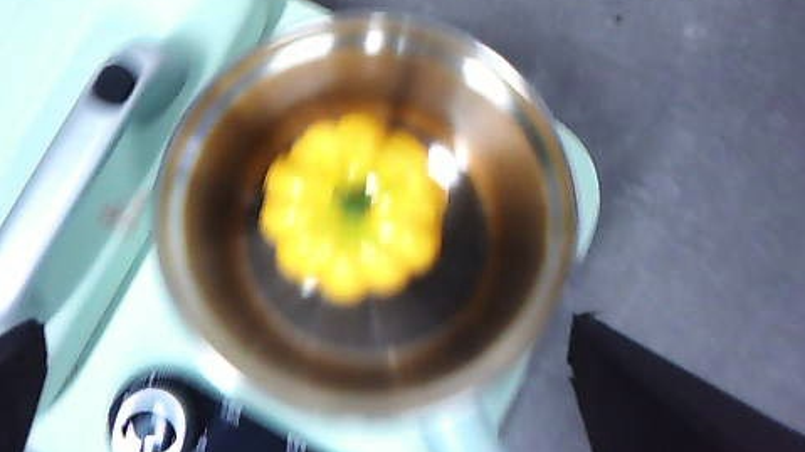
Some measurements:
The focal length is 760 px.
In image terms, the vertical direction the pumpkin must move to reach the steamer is up.
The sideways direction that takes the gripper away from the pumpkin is left.
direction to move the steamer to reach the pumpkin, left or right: left
